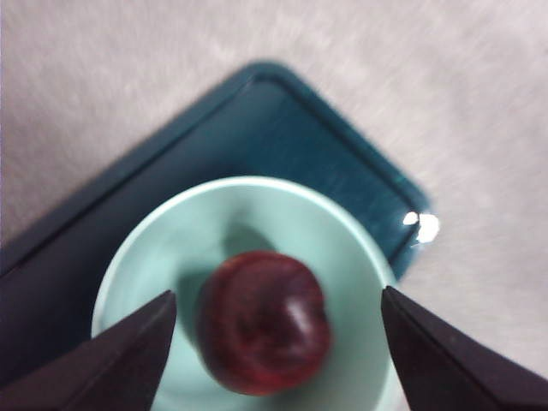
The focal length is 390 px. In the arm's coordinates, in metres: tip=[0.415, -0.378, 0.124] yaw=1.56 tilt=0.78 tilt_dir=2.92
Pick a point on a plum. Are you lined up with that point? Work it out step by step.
Plum: pixel (264, 322)
Going straight down, the gripper lands at: (264, 315)
Gap right in the picture ≈ 0.000 m
Gap up in the picture ≈ -0.003 m
Picture right, in the arm's axes = (cos(yaw), sin(yaw)) = (cos(1.56), sin(1.56)) = (0.011, 1.000)
Picture up, in the arm's axes = (-sin(yaw), cos(yaw)) = (-1.000, 0.011)
Move = gap right · picture right + gap up · picture up = 0.000 · (0.011, 1.000) + (-0.003) · (-1.000, 0.011) = (0.003, 0.000) m
New position = tip + move = (0.415, -0.378) + (0.003, 0.000) = (0.418, -0.378) m
Distance to move = √(0.003² + 0.000²) = 0.003 m
Lined up (within 0.02 m)? 0.003 < 0.02, so yes
